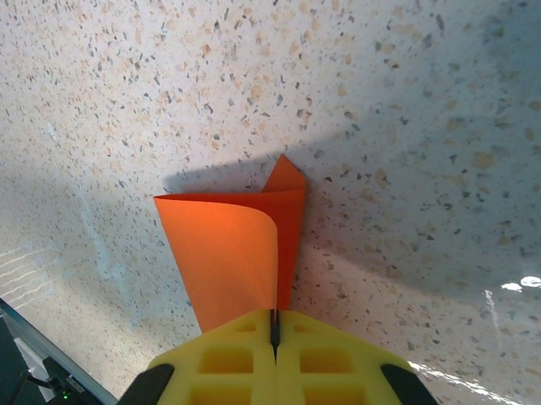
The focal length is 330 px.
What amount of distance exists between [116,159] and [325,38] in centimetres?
12.8

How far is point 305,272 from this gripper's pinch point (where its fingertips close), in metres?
0.03

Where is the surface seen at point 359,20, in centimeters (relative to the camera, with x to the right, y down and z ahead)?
(2.1, -4.5, 8.0)

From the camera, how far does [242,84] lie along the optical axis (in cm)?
10.7

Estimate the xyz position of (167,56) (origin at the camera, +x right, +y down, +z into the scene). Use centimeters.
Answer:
(-3.9, -5.6, 12.2)

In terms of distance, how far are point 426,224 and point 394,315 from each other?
0.04 meters

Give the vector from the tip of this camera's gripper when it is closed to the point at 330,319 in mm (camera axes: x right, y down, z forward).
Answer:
(21, 8, 30)

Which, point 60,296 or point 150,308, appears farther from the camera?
point 60,296

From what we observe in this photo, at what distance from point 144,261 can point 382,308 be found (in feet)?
0.46

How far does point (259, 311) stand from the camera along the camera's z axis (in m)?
0.09

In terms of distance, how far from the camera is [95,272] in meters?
0.25

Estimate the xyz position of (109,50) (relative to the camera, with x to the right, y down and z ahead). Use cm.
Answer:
(-7.0, -6.7, 14.1)

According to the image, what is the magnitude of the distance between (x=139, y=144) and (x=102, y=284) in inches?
5.77

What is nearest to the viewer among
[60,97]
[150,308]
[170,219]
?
[170,219]

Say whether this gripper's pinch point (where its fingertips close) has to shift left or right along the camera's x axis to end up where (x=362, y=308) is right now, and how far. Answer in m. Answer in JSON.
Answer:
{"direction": "right", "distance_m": 0.029}

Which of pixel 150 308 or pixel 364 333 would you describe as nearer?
pixel 364 333

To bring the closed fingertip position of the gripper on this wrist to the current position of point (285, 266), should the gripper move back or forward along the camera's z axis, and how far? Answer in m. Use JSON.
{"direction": "forward", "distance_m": 0.024}

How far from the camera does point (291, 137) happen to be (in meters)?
0.10

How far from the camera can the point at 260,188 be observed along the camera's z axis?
119 millimetres

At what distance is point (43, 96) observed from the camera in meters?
0.19

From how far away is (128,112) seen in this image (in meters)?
0.15

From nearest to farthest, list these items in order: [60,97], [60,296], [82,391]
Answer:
[60,97], [60,296], [82,391]

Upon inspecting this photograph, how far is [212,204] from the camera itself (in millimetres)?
126

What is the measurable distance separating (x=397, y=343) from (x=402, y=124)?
0.235 ft

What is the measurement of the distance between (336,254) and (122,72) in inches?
4.62

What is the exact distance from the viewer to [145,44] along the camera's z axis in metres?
0.13

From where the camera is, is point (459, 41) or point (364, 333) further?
point (364, 333)
